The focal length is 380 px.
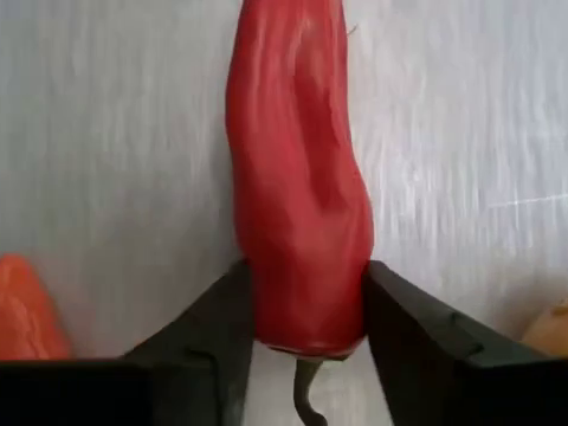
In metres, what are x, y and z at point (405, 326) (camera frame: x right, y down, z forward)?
(0.023, 0.022, 0.074)

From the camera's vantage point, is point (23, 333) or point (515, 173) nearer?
point (23, 333)

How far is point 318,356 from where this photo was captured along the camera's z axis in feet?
0.318

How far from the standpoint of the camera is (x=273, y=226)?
0.095m

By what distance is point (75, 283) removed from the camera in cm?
12.5

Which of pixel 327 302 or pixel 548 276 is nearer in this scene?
pixel 327 302

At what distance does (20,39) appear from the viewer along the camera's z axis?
126 millimetres

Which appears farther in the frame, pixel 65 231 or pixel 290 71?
pixel 65 231

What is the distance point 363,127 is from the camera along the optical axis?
0.141 metres

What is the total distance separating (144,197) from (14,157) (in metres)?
0.045

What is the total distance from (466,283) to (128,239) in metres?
0.123

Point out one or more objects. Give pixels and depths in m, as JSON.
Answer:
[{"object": "red chili", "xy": [295, 178], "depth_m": 0.097}]

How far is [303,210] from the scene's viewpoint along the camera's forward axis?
0.097 metres

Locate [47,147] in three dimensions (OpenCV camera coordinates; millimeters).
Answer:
(-80, -22, 126)

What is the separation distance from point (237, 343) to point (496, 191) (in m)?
0.119

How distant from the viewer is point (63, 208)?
0.126 metres

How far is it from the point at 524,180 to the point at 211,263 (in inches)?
4.81

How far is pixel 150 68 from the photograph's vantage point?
13.2cm
